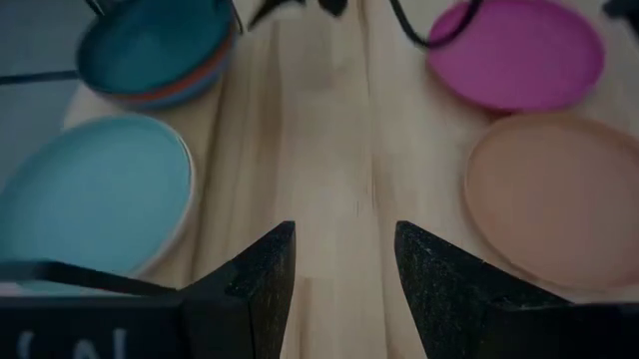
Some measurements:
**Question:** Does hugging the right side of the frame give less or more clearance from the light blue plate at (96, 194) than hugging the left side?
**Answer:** more

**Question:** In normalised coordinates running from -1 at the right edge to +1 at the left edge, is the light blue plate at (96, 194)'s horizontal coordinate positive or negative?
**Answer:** positive

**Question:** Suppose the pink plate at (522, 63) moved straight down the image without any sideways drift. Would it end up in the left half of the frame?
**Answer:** no

